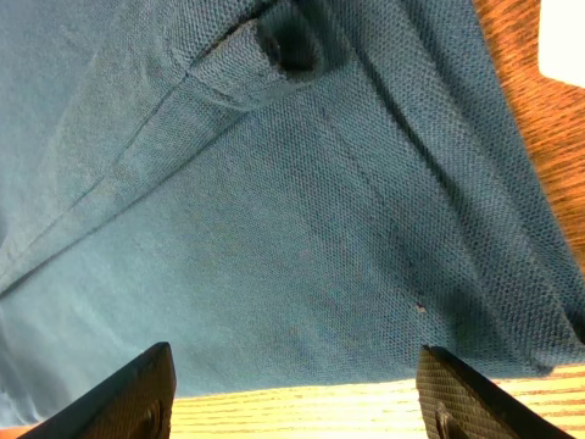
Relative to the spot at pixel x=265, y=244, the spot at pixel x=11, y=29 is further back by 0.03 m.
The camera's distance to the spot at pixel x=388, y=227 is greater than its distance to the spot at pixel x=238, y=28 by 0.02 m.
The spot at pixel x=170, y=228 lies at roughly 0.17 m from the camera.
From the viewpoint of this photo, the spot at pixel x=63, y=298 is 0.27 m away.
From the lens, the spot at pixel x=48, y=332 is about 0.31 m away.
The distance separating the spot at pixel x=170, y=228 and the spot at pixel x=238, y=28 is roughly 0.10 m.
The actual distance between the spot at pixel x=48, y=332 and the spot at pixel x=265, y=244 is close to 0.26 m.
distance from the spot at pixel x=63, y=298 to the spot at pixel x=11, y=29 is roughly 0.17 m
